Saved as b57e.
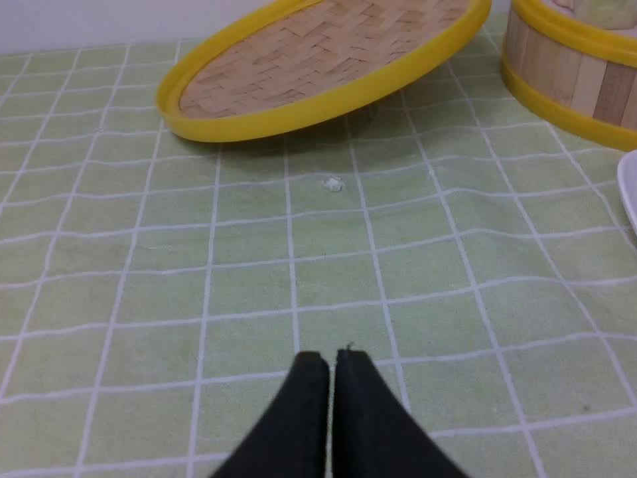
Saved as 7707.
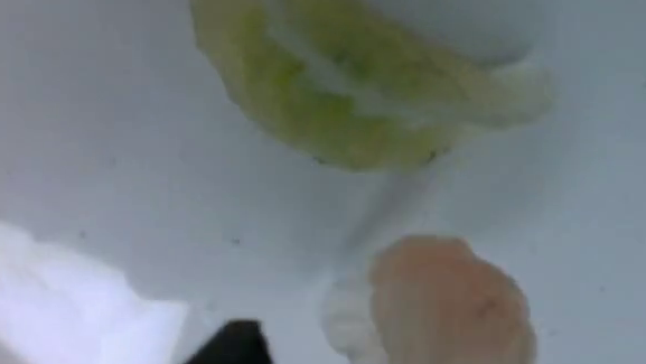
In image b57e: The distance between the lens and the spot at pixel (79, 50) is 58.6 cm.
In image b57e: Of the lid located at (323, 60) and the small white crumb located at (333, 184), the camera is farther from the lid.
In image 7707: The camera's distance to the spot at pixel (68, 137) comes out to 15.6 cm.
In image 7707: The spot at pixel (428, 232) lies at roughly 16.3 cm from the camera.
